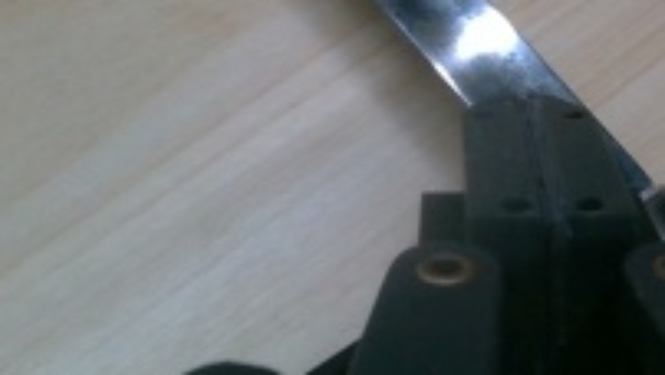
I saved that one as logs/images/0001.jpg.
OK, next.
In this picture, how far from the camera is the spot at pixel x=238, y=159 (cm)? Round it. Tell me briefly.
About 12 centimeters from the camera.
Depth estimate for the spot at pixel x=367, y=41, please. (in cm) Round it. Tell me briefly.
The camera is 13 centimeters from the spot at pixel x=367, y=41.
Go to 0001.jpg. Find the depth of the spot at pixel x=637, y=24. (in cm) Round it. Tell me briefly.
I'd say 14 centimeters.
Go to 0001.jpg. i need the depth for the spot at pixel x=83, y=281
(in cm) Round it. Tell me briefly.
Roughly 11 centimeters from the viewpoint.
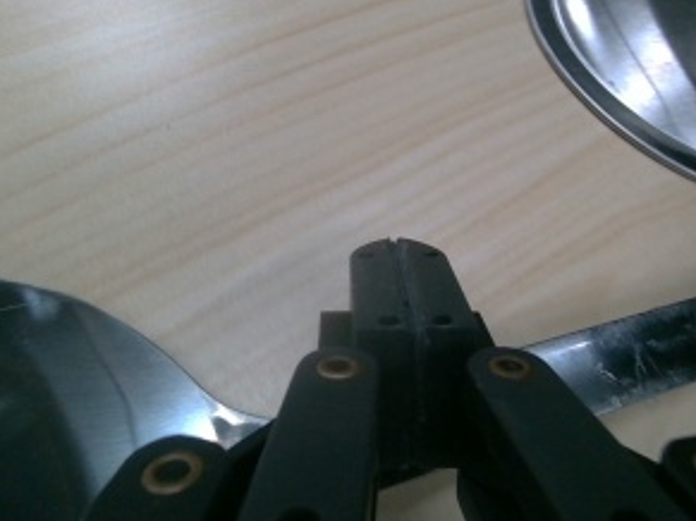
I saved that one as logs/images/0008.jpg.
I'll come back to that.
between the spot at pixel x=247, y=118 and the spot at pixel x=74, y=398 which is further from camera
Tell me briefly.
The spot at pixel x=247, y=118 lies farther out.
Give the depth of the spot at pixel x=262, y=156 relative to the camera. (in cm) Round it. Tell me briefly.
The spot at pixel x=262, y=156 sits about 13 centimeters away.
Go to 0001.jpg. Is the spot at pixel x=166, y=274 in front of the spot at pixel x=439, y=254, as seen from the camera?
Nope.
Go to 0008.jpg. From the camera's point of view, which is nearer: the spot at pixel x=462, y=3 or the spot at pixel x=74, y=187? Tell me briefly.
The spot at pixel x=74, y=187.
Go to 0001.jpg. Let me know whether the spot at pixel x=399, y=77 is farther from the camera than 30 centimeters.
Nope.
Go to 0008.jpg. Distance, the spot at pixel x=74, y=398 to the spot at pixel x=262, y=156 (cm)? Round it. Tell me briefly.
Around 7 centimeters.
